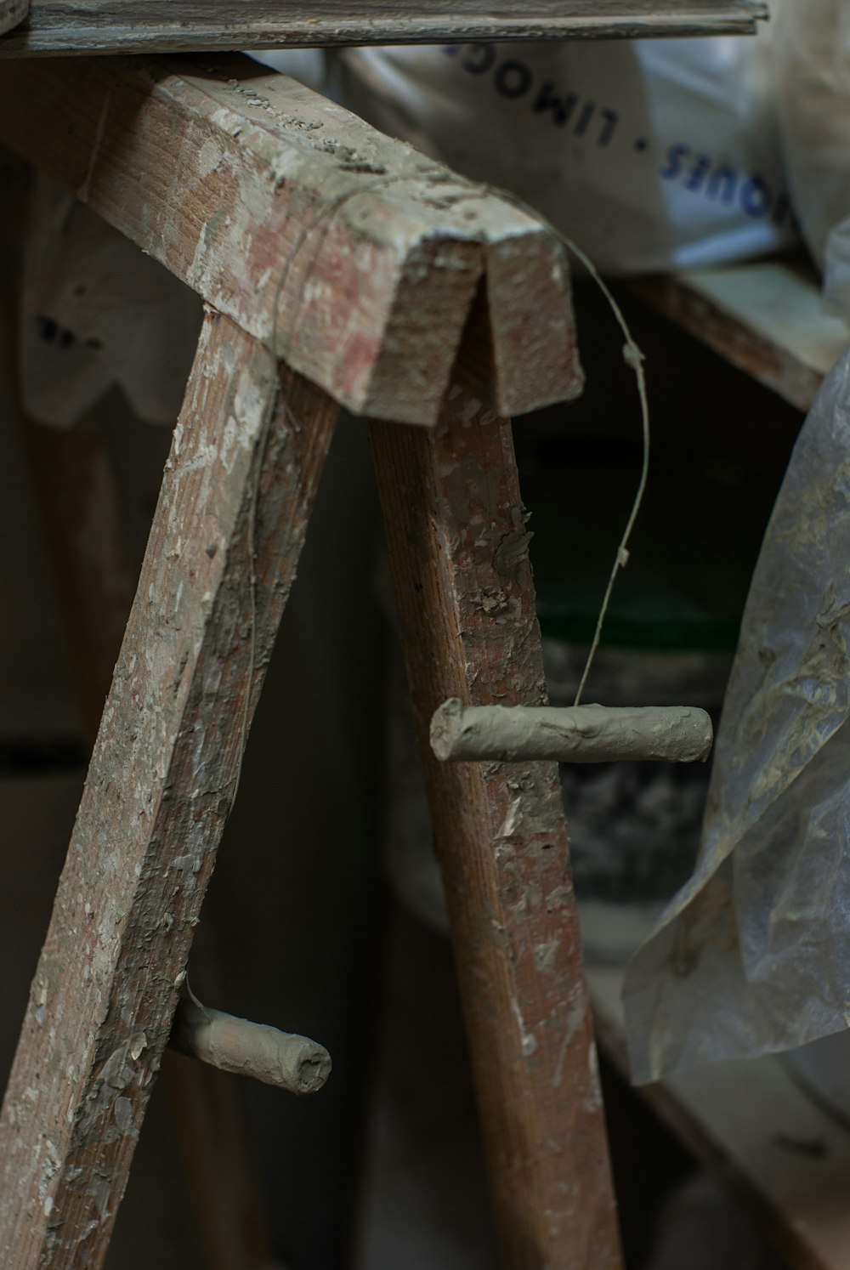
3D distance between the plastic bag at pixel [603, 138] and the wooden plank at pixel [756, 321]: 13 cm
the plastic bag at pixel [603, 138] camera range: 99 cm
